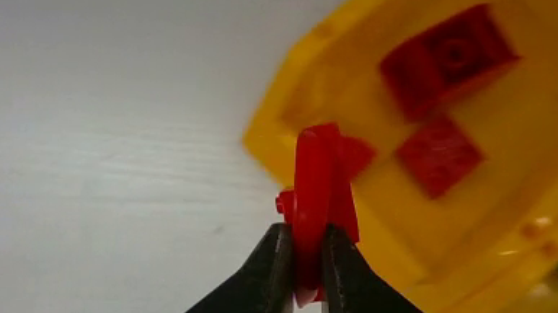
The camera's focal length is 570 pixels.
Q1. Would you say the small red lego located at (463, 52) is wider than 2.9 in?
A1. No

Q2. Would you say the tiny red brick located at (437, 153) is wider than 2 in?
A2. No

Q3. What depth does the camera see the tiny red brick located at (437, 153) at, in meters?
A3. 0.274 m

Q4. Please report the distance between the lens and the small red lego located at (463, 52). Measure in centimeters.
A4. 26.3 cm

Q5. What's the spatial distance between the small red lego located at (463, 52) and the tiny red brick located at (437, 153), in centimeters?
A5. 4.9 cm

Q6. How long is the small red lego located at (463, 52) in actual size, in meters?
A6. 0.058 m

